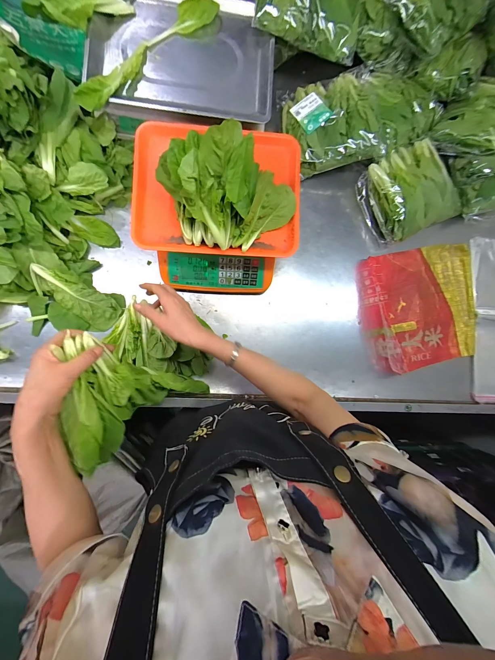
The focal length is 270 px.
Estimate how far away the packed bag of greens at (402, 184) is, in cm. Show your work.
Edge pixels: (362, 213), (449, 173)
True size ≈ 21.3 cm
Apparent size = √((449 − 362)² + (213 − 173)²) = 96 px
Depth = focal length × true size / apparent size = 270 × 21.3 / 96 = 59.9 cm
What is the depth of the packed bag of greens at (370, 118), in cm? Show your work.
Edge pixels: (295, 138), (431, 93)
True size ≈ 30.9 cm
Apparent size = √((431 − 295)² + (138 − 93)²) = 143 px
Depth = focal length × true size / apparent size = 270 × 30.9 / 143 = 58.3 cm
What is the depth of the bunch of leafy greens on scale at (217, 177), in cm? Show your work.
Edge pixels: (173, 138), (248, 249)
True size ≈ 21.8 cm
Apparent size = √((248 − 173)² + (249 − 138)²) = 134 px
Depth = focal length × true size / apparent size = 270 × 21.8 / 134 = 43.9 cm
